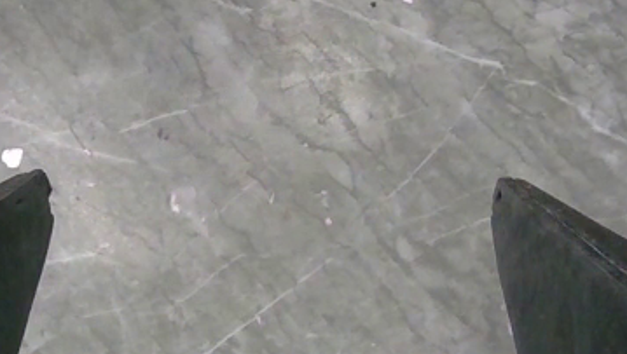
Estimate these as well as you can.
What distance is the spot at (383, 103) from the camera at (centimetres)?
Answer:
30.5cm
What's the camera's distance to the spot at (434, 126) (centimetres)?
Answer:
30.1cm
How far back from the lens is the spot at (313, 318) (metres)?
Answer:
0.299m
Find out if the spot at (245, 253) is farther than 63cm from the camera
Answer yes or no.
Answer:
no
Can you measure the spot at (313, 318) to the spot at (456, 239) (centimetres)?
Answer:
6.3cm
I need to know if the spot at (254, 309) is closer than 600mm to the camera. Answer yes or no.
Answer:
yes
